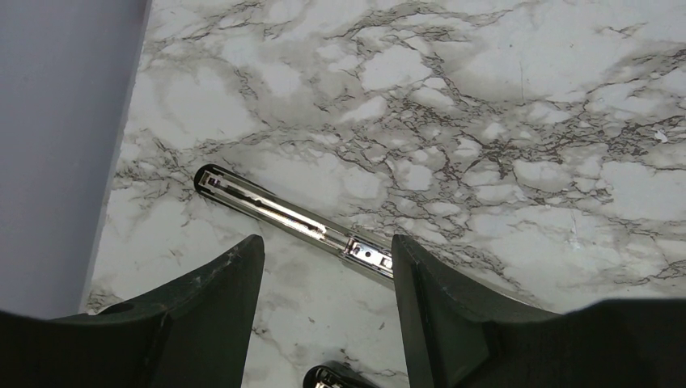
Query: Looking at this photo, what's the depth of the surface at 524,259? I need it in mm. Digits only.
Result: 250
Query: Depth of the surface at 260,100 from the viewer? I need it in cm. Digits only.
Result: 32.1
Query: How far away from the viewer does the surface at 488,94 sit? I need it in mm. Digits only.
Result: 277
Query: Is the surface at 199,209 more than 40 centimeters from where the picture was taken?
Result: nope
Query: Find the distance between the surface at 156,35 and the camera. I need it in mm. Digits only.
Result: 362
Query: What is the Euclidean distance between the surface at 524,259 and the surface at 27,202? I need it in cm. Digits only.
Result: 41.8
